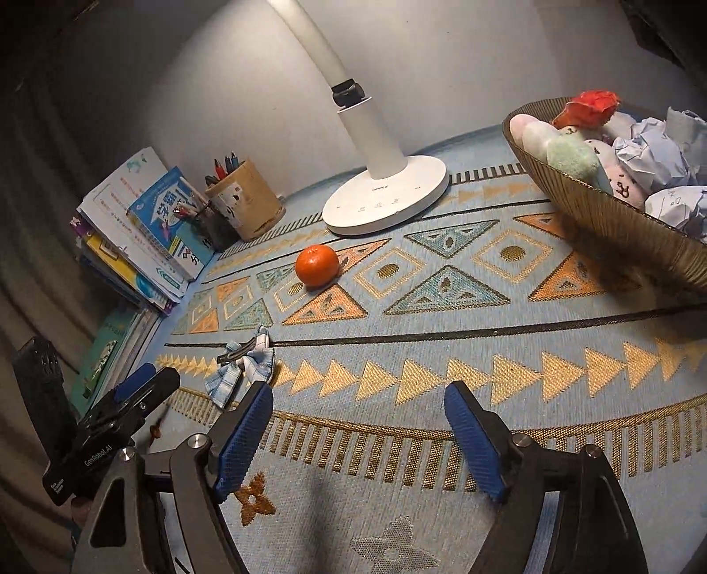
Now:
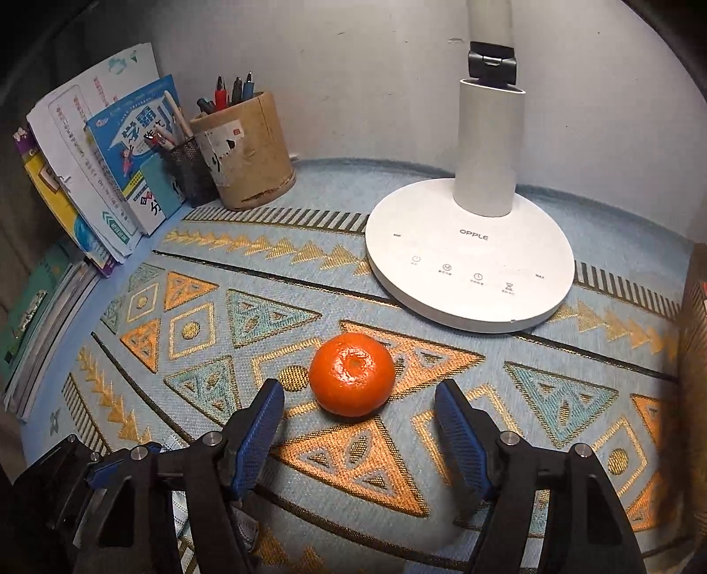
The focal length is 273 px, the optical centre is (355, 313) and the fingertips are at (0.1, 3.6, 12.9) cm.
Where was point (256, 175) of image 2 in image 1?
[258, 212]
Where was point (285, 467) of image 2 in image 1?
[291, 325]
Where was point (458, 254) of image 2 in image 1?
[368, 200]
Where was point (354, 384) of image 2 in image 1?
[314, 263]
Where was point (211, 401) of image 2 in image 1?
[252, 321]
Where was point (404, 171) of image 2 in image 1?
[347, 177]
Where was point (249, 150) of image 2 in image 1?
[248, 198]
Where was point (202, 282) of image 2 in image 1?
[239, 279]
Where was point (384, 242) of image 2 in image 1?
[332, 213]
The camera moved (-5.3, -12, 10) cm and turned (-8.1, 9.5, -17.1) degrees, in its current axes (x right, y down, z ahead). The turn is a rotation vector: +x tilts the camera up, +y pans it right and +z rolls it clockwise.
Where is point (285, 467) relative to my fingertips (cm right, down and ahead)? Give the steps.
Match in image 1: (291, 325)
Lens distortion: too large to triangulate
Depth by eye: about 11.8 cm
Right of the camera: about -3.5 cm
Down from the camera: about 7.7 cm
Offset = (right, down, depth) - fingertips = (-3.5, 7.7, 11.8) - (0.1, 3.6, 12.9) = (-3.6, 4.1, -1.1) cm
Is that point where the fingertips would close? no
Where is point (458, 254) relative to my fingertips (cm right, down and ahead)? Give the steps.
Match in image 1: (368, 200)
Lens distortion: too large to triangulate
Depth by eye: about 16.0 cm
Right of the camera: about 6.4 cm
Down from the camera: about -3.7 cm
Offset = (right, down, depth) - fingertips = (6.4, -3.7, 16.0) - (0.1, 3.6, 12.9) = (6.3, -7.3, 3.1) cm
Is that point where the fingertips would close? no
